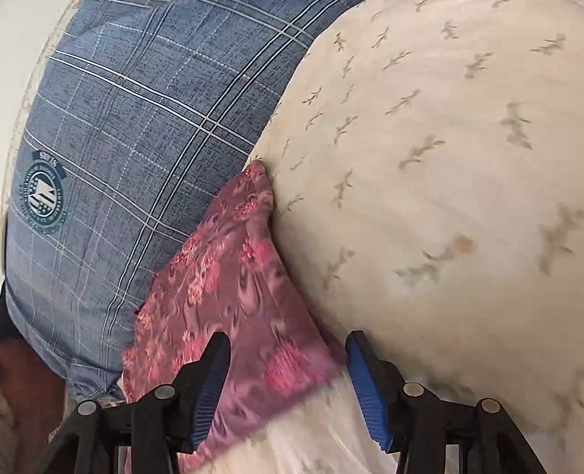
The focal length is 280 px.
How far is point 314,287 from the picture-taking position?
16.2 cm

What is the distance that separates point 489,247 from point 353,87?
173mm

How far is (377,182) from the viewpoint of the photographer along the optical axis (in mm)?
150

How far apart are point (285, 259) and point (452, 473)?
0.166 metres

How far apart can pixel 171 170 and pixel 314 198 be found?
22.4cm

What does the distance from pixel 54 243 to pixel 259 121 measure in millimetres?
394

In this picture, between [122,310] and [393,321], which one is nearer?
[393,321]

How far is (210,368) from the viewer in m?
0.092

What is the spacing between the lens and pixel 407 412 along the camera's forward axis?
0.069m

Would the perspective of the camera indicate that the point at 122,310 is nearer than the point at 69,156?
No

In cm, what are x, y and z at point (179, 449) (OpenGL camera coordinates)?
(-3.3, -6.1, -5.8)

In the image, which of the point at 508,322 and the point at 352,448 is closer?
the point at 508,322

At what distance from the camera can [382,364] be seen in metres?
0.092

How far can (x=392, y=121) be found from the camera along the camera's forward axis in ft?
0.509

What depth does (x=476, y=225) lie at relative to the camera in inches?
3.82

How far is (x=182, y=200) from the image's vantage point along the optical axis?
35.0 cm

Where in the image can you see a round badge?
(43,196)

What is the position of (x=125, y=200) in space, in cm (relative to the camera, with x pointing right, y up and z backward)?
(-23.0, 5.6, -33.7)

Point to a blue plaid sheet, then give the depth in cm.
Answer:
(135,138), 30.3 cm
